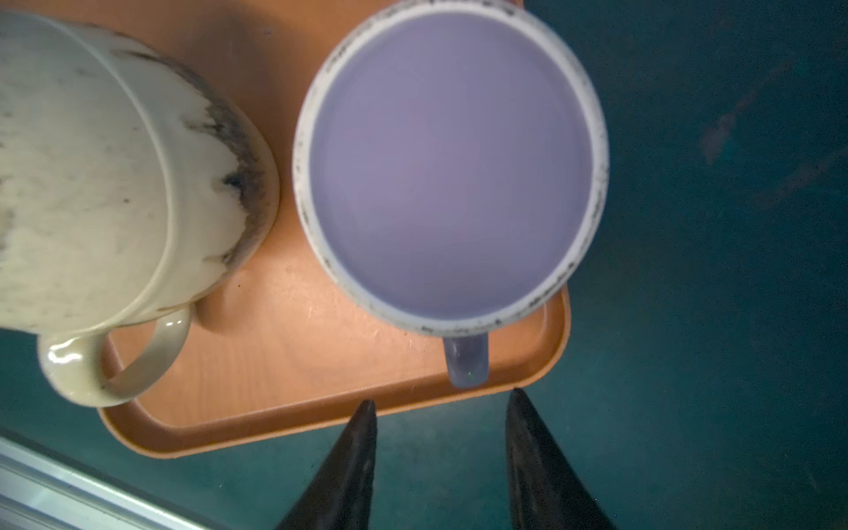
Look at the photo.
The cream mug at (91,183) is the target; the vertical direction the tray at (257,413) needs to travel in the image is up.
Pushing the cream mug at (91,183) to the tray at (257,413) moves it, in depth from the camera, farther
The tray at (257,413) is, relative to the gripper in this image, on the left.
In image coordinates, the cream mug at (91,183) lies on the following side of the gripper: left.
